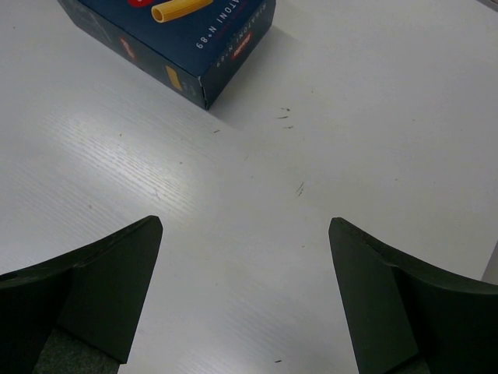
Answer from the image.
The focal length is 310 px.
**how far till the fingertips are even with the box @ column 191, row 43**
0.207 m

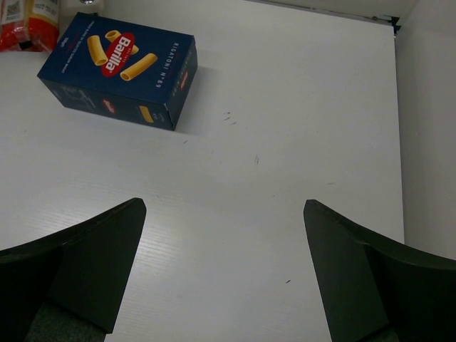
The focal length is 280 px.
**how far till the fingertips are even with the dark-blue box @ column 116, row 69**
0.288 m

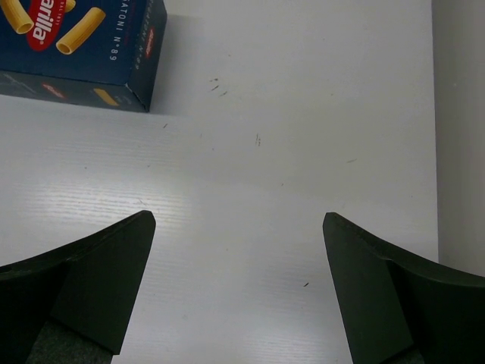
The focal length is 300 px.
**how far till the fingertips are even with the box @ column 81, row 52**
0.212 m

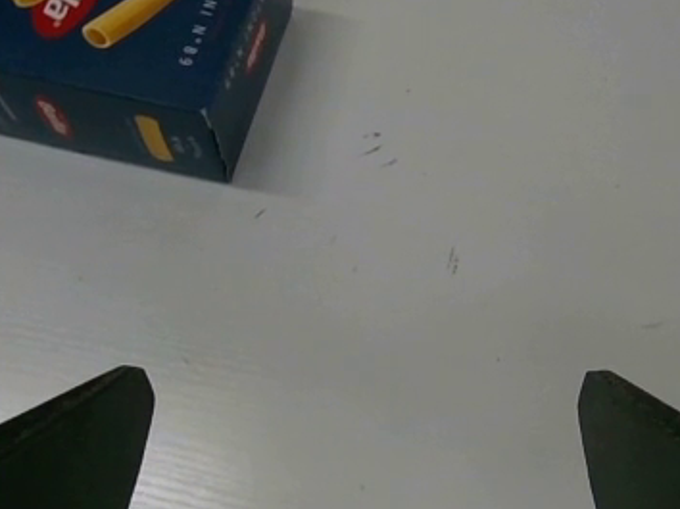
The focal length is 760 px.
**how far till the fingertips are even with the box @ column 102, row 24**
0.284 m

